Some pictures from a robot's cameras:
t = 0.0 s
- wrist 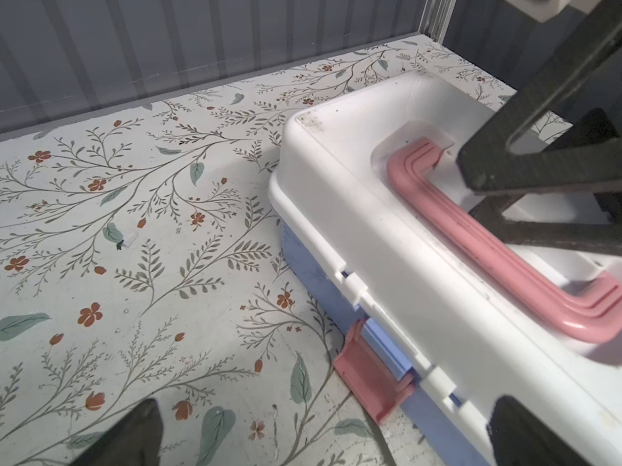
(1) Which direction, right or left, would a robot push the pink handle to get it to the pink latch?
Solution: left
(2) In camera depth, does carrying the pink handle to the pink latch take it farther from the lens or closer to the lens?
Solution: farther
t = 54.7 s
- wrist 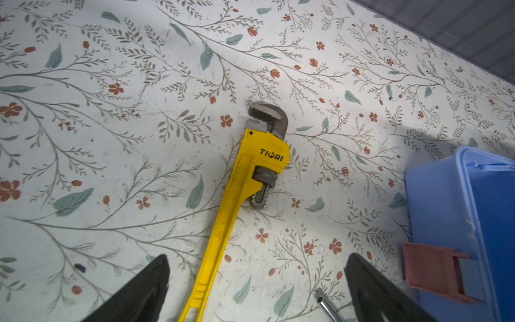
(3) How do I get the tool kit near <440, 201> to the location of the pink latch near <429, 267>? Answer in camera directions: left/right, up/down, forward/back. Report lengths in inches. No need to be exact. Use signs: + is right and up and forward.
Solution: -1, -3, +0
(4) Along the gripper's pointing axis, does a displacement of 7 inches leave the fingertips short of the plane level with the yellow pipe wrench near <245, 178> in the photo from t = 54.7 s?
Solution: No
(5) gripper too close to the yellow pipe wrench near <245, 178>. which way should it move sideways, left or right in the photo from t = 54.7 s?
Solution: right
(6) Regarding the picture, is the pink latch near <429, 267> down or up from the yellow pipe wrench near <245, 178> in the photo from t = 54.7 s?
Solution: down
